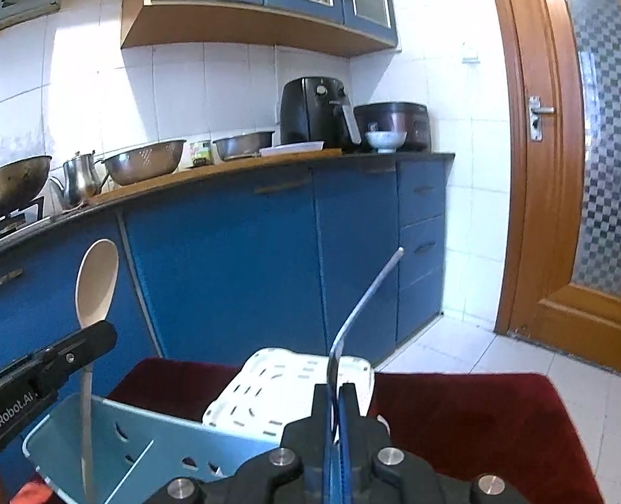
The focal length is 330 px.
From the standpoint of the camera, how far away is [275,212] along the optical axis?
0.761m

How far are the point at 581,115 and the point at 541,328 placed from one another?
0.906 m

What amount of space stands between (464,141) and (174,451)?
4.670ft

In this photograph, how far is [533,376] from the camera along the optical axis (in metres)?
0.301

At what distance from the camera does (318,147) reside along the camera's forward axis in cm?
84.2

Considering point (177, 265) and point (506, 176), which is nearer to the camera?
point (177, 265)

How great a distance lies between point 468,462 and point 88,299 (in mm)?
315

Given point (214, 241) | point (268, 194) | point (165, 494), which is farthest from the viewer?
point (268, 194)

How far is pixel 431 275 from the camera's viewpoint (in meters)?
1.367

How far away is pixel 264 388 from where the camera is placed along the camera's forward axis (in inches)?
9.04

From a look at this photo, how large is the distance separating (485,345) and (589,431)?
2.049 ft

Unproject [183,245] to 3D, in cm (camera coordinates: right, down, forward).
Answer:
(-25.1, -1.9, 62.0)

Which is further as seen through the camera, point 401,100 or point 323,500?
point 401,100

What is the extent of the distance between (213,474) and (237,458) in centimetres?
2.5

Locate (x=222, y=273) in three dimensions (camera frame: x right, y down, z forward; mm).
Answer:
(-190, 42, 690)

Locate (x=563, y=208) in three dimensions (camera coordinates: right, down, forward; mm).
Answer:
(944, -217, 972)

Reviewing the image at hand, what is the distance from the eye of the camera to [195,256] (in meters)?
0.641

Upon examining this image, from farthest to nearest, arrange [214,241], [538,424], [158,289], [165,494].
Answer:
[214,241], [158,289], [538,424], [165,494]

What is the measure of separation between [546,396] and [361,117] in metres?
1.198

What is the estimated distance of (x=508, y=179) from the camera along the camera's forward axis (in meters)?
1.128

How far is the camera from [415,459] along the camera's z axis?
68 mm

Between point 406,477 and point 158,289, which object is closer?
point 406,477

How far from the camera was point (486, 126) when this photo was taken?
1.132 m
